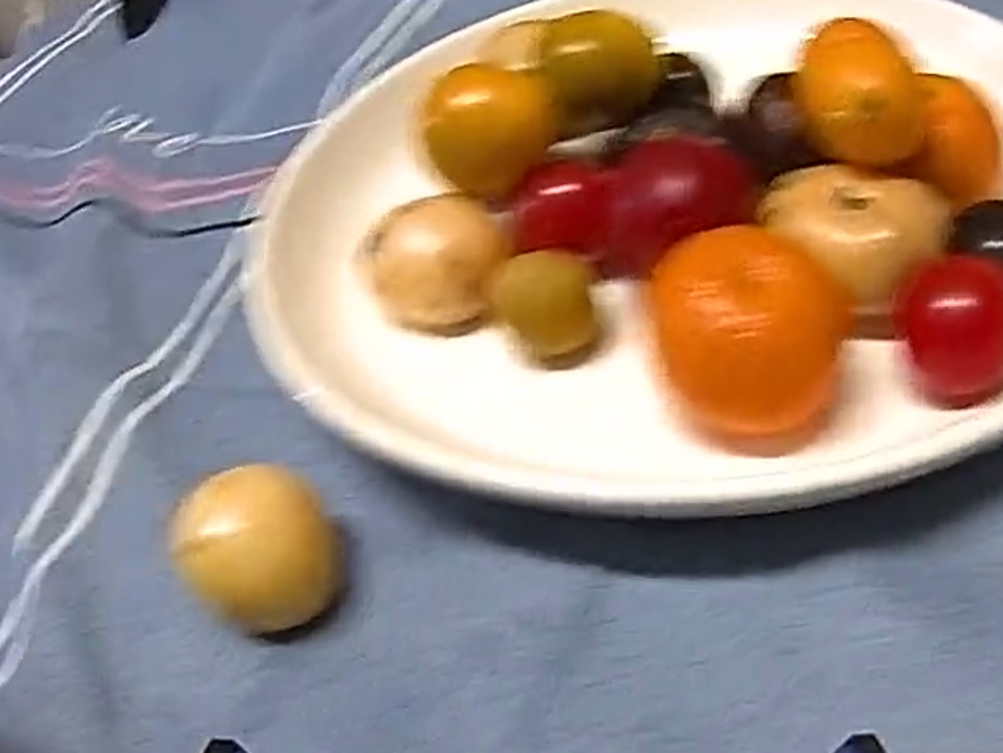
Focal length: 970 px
1. Work out how far the white oval plate @ column 591, row 439 is from the red tomato @ column 958, row 312. In cm, please.
9 centimeters
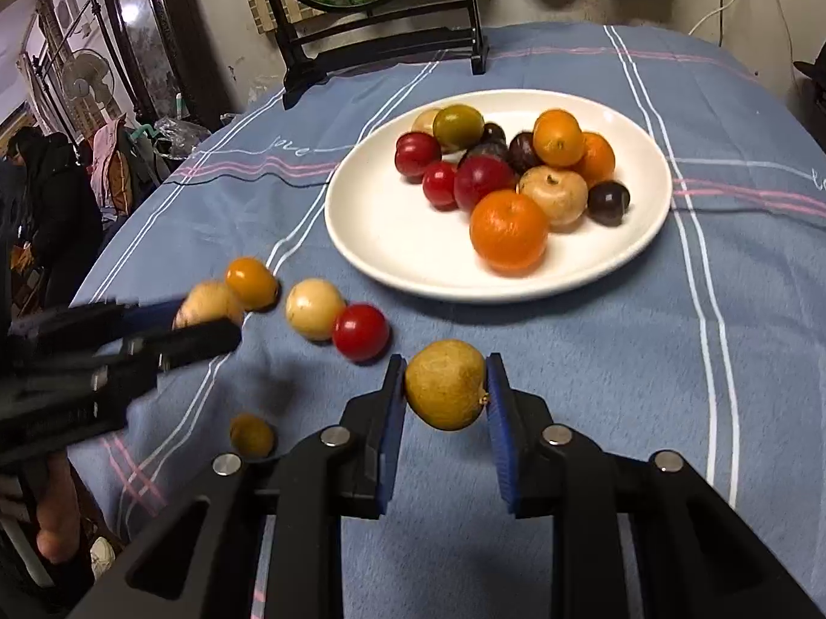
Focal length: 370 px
2. Work out how far the small red fruit @ column 440, row 175 is from the white plate @ column 380, row 218. In cm, please.
6 centimeters
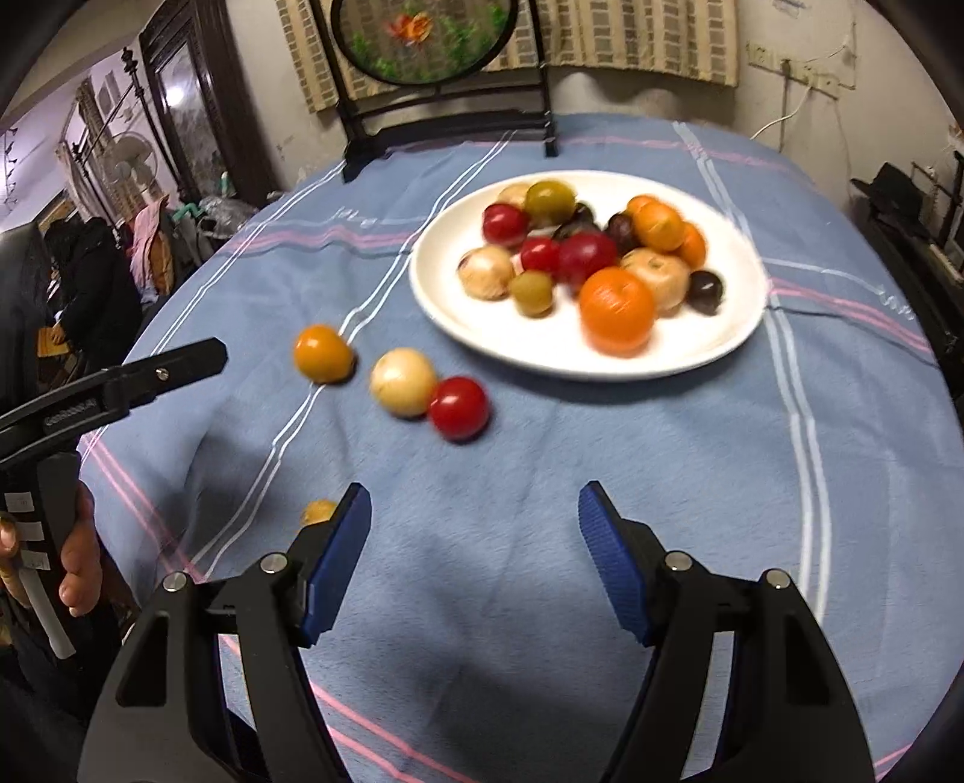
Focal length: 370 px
3. Work out how far the white plate @ column 687, row 341 is from the small yellow fruit @ column 319, row 509. In cm, please.
23 centimeters
